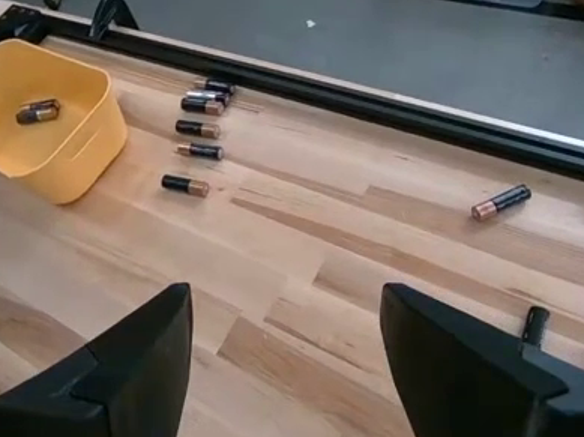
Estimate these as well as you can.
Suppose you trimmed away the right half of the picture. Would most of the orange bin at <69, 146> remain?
yes
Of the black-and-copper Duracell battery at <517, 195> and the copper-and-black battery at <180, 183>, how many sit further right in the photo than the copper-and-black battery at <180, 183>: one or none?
one
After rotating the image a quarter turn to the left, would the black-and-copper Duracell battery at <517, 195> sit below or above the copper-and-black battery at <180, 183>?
above
